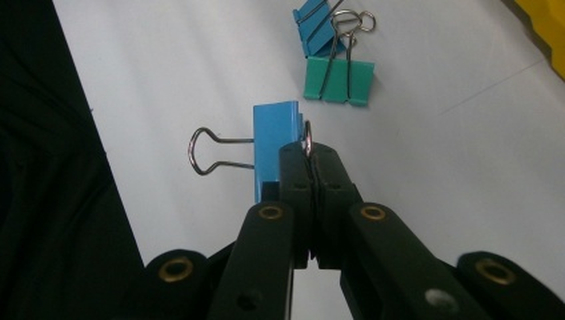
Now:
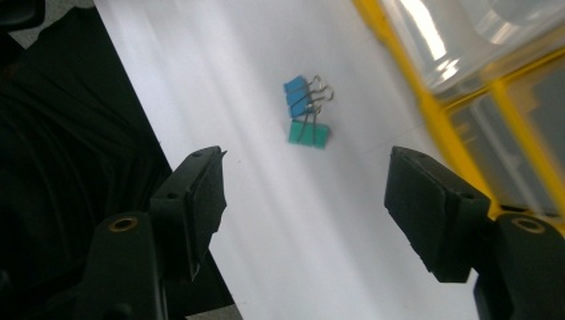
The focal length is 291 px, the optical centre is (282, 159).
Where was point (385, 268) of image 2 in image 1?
out of view
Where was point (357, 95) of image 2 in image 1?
[417, 22]
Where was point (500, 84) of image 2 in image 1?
out of view
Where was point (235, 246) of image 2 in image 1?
hidden
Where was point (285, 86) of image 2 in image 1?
[296, 12]
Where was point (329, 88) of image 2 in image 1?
[369, 15]
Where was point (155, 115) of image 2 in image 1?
[90, 70]
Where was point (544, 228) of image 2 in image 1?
on the gripper
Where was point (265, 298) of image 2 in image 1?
out of view
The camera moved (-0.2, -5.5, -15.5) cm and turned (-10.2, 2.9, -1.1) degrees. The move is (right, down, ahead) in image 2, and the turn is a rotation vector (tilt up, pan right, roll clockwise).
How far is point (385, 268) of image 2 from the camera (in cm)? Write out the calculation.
In image 1: out of view, so can't triangulate
Depth ~ 33.0 cm
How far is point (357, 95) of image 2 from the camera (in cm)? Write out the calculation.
In image 1: (417, 22)
Lens distortion: small
With the camera's turn undone = (417, 22) rotated by (10.2, -2.9, 1.1) degrees = (416, -41)
Shift in y = -41 - 95 = -136 px
Pixels from centre = -41 - 159 = -200 px
Depth = (focal length * move down - pixels from centre * move ahead) / shift = (291 * (-5.5) - (-200) * (-15.5)) / (-136) = (-1600.5 - 3100) / (-136) = -4700.5 / (-136) = 34.6 cm
